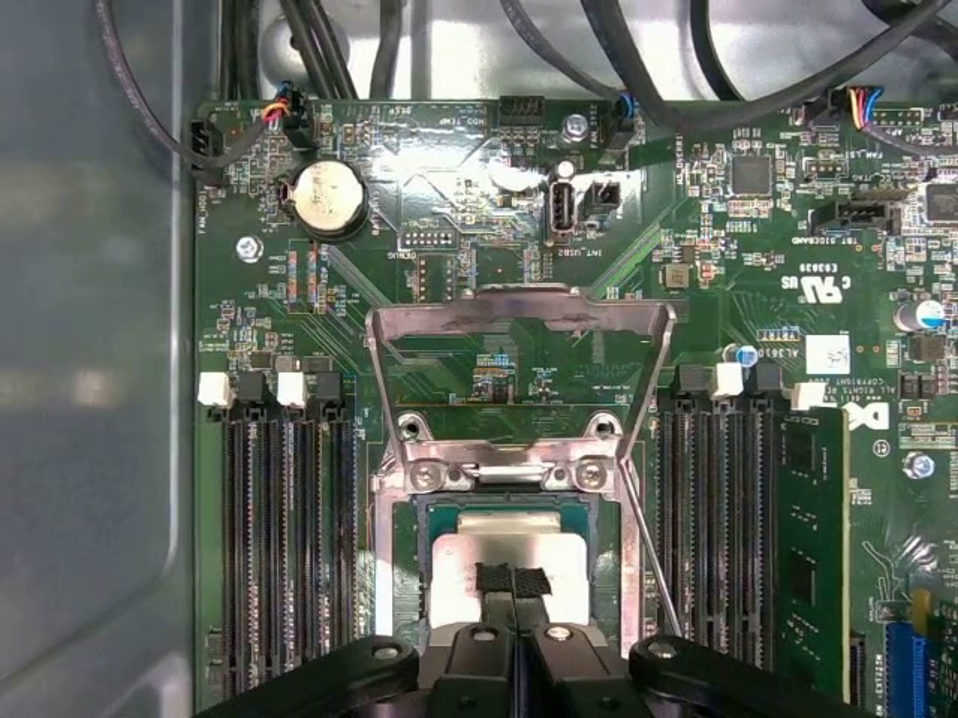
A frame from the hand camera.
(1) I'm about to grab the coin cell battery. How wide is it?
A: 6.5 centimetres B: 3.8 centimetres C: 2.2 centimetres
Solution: C
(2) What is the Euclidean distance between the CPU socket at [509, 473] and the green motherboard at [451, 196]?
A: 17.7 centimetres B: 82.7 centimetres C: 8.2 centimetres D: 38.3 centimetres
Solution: C
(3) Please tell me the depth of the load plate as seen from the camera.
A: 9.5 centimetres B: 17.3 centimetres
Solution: B
